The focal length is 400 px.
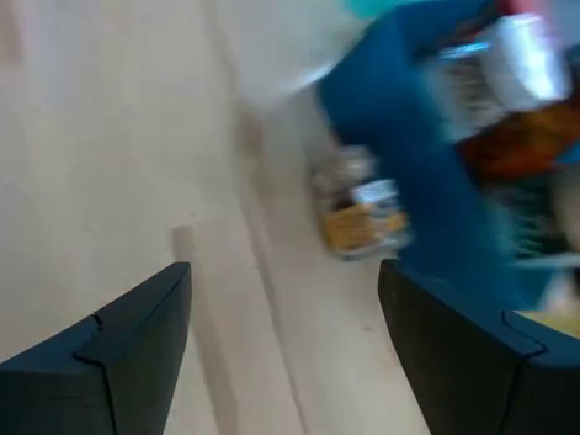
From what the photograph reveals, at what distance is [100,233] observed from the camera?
0.164 metres

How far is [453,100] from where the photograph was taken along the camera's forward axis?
8.31 inches

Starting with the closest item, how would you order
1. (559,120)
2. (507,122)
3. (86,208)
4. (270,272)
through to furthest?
(86,208) < (270,272) < (559,120) < (507,122)

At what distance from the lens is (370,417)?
23.0cm

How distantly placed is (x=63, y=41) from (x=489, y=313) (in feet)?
0.638

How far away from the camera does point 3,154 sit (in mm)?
147

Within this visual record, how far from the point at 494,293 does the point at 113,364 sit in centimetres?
22.3

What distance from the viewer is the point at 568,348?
0.212ft

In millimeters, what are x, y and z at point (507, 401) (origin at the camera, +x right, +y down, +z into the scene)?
(33, 28, 64)

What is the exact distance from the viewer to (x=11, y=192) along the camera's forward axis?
0.147 metres

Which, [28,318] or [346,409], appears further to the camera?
[346,409]

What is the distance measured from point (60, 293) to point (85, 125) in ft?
0.241

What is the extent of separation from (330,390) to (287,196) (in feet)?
0.353

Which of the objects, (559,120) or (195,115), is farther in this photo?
(559,120)

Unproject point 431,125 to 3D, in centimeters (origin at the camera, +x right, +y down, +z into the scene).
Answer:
(7.4, -4.9, 21.8)

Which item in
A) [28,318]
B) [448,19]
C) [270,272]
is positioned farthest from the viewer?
[448,19]

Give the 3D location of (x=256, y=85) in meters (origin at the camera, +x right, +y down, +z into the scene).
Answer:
(-0.020, -0.078, 0.236)

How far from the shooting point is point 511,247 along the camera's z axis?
252 mm

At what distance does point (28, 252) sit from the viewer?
14.6 cm

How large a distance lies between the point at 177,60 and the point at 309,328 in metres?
0.159

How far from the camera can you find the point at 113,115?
0.586 feet

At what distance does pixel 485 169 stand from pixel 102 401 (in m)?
0.271

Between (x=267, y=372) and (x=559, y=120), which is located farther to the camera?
(x=559, y=120)
